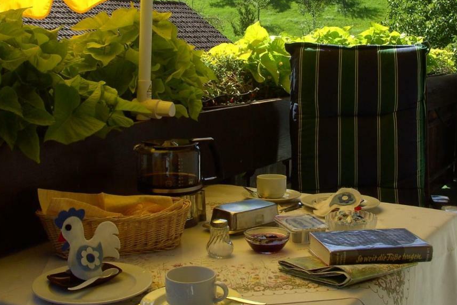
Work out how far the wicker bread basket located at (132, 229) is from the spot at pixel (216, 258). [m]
0.162 metres
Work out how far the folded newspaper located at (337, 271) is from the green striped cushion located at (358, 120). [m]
1.461 metres
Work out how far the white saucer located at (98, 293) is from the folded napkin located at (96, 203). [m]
0.316 metres
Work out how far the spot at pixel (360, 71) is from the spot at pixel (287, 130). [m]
0.297 metres
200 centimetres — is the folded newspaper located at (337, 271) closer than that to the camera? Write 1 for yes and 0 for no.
1
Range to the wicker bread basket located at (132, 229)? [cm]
171.1 centimetres
